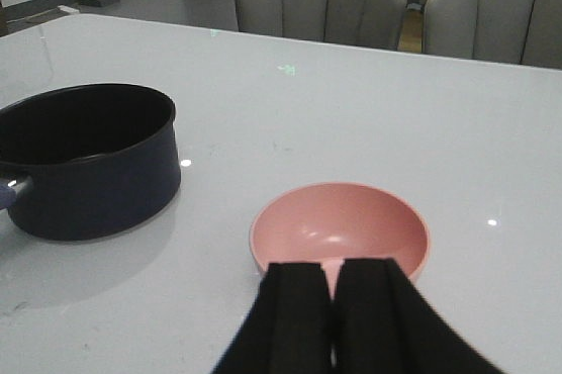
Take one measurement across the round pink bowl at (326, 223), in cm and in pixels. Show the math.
Real size: about 13.6 cm
Edge pixels: (250, 249), (424, 223)
Size in pixels = sqrt((424 - 250)^2 + (249 - 223)^2) = 176 px
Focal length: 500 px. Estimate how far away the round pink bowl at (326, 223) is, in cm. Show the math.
Depth = focal length * real size / size in pixels = 500 * 13.6 / 176 = 38.6 cm
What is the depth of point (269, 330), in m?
0.092
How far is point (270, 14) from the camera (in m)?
1.389
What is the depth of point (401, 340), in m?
0.091
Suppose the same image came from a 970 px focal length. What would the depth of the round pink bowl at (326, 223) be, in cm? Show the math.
Depth = focal length * real size / size in pixels = 970 * 13.6 / 176 = 75.0 cm
